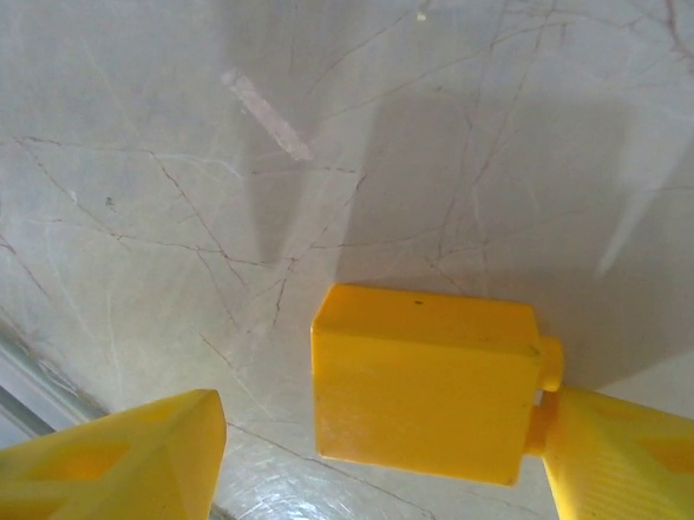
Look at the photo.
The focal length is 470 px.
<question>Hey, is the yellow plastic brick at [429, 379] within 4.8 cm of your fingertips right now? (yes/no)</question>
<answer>yes</answer>
